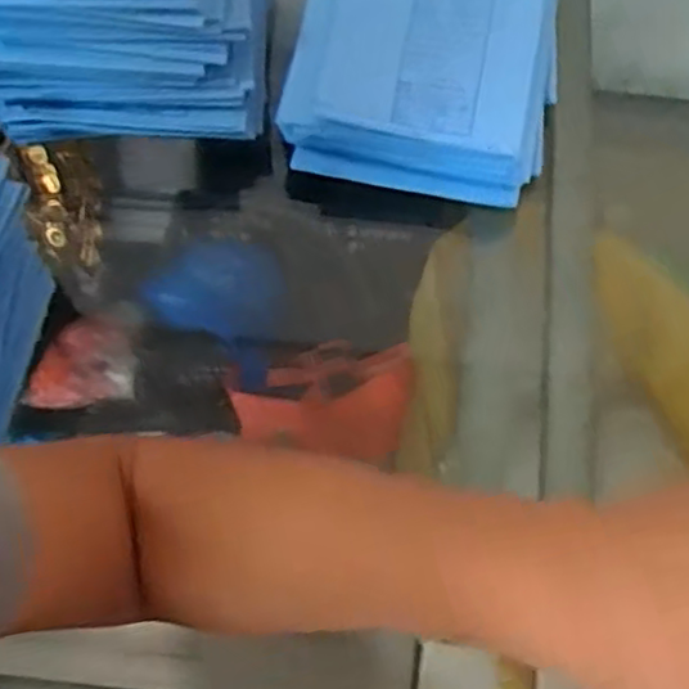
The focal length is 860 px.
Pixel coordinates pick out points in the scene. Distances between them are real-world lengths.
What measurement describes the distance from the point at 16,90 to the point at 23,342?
22.1 cm

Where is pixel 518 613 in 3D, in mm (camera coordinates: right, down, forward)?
(57, 87, 287)

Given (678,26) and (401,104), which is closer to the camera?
(401,104)

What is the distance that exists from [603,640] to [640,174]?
1.669 m

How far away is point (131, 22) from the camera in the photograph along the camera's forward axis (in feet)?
2.298

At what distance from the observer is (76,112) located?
759 mm

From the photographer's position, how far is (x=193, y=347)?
136.3 cm

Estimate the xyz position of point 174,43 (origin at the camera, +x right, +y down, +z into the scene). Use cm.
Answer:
(-14.4, -25.5, 71.5)

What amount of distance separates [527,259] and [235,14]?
35.9cm

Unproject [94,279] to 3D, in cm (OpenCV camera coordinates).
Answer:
(-46.2, -12.3, 162.4)

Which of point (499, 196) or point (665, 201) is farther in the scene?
point (665, 201)

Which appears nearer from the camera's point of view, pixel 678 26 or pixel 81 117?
pixel 81 117

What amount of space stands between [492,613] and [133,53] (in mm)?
591

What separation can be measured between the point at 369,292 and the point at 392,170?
0.940m

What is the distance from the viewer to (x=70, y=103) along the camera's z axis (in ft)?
2.458

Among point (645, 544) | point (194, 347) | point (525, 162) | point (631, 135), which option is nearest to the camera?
point (645, 544)

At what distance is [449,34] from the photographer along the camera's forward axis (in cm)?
72.1

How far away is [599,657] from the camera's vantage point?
27.4cm

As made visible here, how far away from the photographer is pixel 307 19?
0.724 m

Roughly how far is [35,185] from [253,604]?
4.245 feet

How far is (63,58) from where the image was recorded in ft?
2.375

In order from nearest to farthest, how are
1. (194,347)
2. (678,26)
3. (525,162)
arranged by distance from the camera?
1. (525,162)
2. (194,347)
3. (678,26)

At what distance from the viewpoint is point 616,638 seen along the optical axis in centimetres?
27.1
